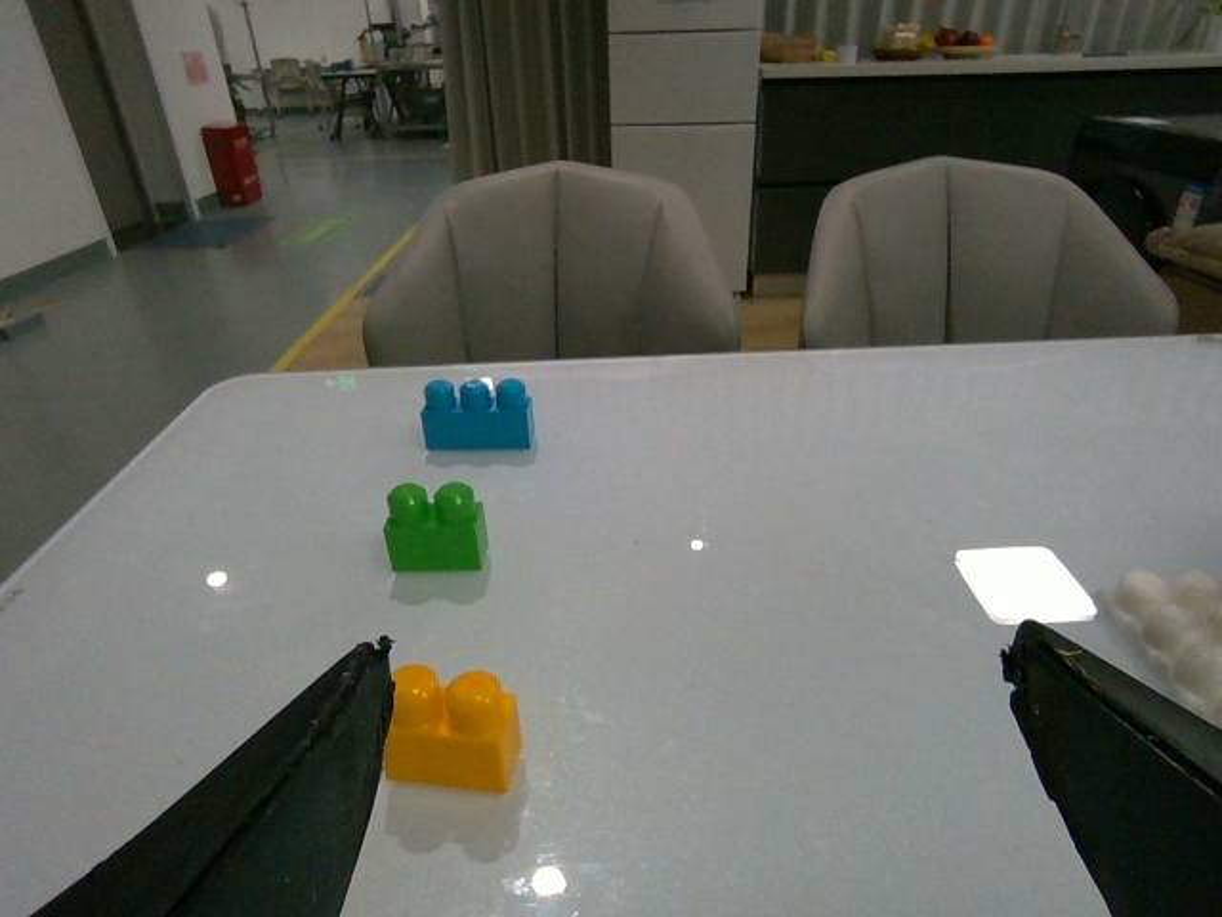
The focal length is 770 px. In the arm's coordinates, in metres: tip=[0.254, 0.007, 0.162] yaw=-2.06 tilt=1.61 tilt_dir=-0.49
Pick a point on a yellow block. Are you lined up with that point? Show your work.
Yellow block: at (453, 730)
Where the gripper would land if it went straight down: below the image
Gap right in the image ≈ -0.079 m
Gap up in the image ≈ 0.185 m
Image right, in the arm's axes = (cos(yaw), sin(yaw)) = (cos(-2.06), sin(-2.06)) = (-0.470, -0.883)
Image up, in the arm's axes = (-sin(yaw), cos(yaw)) = (0.883, -0.470)
Move = gap right × image right + gap up × image up = -0.079 × (-0.470, -0.883) + 0.185 × (0.883, -0.470) = (0.200, -0.017) m
Target = tip + move = (0.254, 0.007) + (0.200, -0.017) = (0.454, -0.010) m
Length of the move = √(0.200² + (-0.017)²) = 0.201 m
Lined up (within 0.02 m)? 0.201 ≥ 0.02, so no
